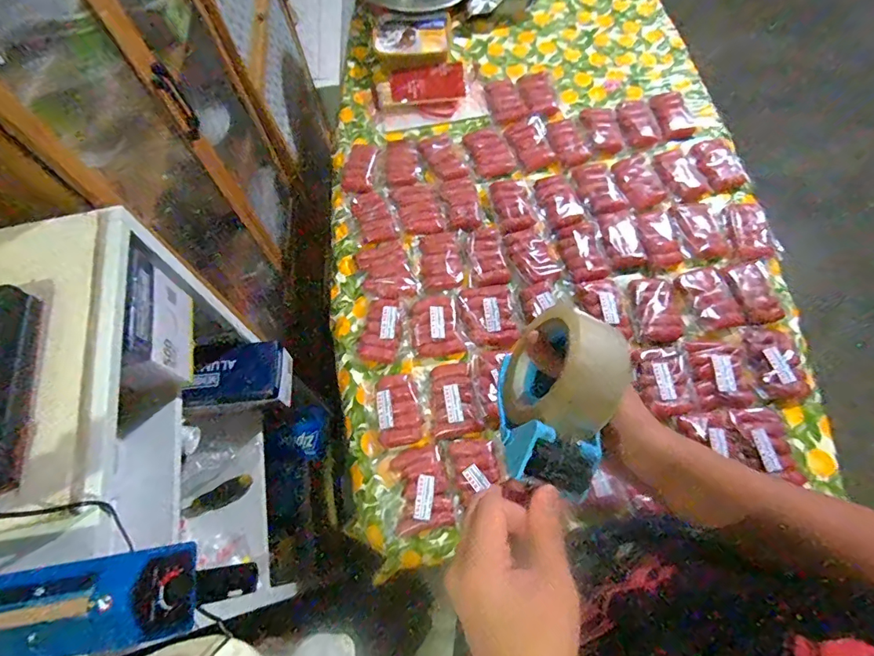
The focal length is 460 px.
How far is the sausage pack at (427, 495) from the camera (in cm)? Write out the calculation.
Edge pixels: (411, 449), (427, 531)
Real size ≈ 14.0 cm
Size in the image = sqrt((427 - 411)^2 + (531 - 449)^2) = 84 px
Depth = focal length * real size / size in the image = 460 * 14.0 / 84 = 76.7 cm
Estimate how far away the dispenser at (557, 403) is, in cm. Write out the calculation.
Edge pixels: (587, 313), (521, 481)
Real size ≈ 15.2 cm
Size in the image = sqrt((587 - 521)^2 + (481 - 313)^2) = 180 px
Depth = focal length * real size / size in the image = 460 * 15.2 / 180 = 38.8 cm
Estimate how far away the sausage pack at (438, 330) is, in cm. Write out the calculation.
Edge pixels: (425, 297), (442, 357)
Real size ≈ 12.1 cm
Size in the image = sqrt((442 - 425)^2 + (357 - 297)^2) = 62 px
Depth = focal length * real size / size in the image = 460 * 12.1 / 62 = 89.8 cm
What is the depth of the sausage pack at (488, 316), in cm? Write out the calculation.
Edge pixels: (491, 285), (491, 348)
Real size ≈ 12.2 cm
Size in the image = 348 - 285 = 63 px
Depth = focal length * real size / size in the image = 460 * 12.2 / 63 = 89.1 cm
